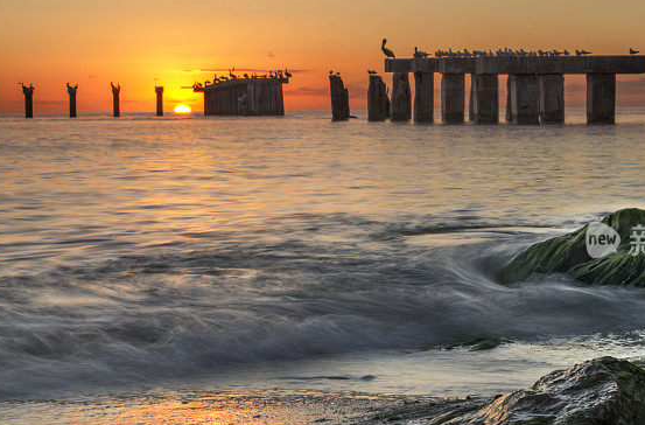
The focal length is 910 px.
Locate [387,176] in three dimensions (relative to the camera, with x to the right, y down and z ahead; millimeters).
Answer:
(1630, -887, 22604)

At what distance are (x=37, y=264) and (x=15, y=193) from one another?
9.86 metres

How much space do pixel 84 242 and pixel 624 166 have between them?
17755mm

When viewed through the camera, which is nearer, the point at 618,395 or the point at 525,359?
the point at 618,395

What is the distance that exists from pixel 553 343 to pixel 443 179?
1582 centimetres

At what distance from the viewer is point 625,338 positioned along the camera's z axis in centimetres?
596

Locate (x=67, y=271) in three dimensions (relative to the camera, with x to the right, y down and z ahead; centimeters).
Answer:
(-250, 58, 905)

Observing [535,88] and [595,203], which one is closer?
[595,203]

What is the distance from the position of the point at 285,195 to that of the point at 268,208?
8.05 ft

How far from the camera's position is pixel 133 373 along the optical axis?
18.5 ft

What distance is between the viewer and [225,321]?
22.3 ft

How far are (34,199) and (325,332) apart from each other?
1226 cm

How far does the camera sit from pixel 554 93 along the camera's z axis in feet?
187

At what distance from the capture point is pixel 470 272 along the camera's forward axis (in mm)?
8813

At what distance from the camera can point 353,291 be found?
791cm

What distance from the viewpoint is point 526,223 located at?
12.8 meters

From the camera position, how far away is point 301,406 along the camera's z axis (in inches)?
173

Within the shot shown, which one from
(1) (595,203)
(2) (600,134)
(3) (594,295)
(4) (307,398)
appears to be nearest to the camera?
(4) (307,398)

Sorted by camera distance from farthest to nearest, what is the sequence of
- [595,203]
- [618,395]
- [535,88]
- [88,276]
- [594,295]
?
[535,88], [595,203], [88,276], [594,295], [618,395]

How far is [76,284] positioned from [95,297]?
2.27 feet

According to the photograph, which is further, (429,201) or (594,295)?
(429,201)

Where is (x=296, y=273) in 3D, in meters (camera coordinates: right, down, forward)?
(-0.24, 0.59, 8.72)

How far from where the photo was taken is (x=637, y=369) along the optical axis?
3.31 m
